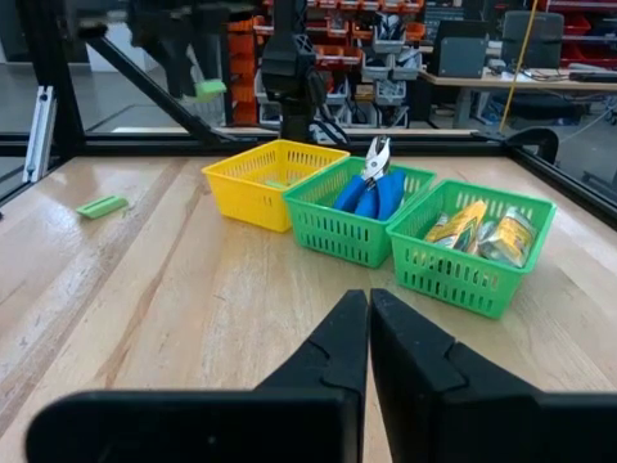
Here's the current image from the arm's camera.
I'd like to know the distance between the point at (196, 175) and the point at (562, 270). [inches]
18.9
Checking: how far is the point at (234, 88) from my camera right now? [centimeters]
263.3
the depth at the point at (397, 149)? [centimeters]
70.7
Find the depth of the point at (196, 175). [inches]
24.2
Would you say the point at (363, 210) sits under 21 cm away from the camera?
no
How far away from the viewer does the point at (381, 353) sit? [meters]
0.087
